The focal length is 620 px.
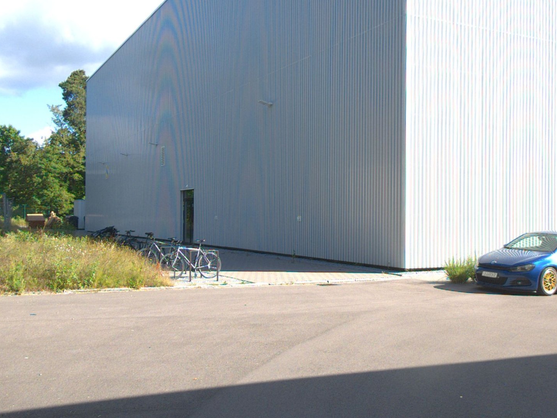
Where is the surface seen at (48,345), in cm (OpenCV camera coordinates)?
(-264, 150, 713)

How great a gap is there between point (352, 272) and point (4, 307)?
1065 cm

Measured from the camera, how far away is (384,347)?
7577 mm

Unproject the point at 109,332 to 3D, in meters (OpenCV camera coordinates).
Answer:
(-2.19, 1.53, 8.06)

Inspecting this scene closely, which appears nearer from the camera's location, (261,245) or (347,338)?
(347,338)

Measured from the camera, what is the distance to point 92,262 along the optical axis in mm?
13725

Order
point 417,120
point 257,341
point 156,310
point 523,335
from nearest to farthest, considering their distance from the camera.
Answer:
point 257,341 → point 523,335 → point 156,310 → point 417,120

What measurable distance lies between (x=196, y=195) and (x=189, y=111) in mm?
4615

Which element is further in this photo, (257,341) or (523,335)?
(523,335)

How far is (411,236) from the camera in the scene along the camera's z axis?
18414 millimetres

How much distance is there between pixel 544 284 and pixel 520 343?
20.9ft

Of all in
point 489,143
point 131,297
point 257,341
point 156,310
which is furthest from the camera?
point 489,143

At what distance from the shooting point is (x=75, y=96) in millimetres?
76770

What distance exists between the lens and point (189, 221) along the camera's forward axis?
36.9m

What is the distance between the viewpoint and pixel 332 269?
1927cm

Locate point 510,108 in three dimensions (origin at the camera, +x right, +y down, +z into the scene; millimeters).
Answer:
(7471, -3090, 20312)

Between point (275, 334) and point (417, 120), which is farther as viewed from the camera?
point (417, 120)

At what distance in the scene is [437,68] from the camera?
62.0 ft

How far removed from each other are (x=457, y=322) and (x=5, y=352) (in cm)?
640

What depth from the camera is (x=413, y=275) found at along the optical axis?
17.7m

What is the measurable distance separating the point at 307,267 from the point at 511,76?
28.9 feet

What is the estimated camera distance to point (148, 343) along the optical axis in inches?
289

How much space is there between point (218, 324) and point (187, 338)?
3.88 ft
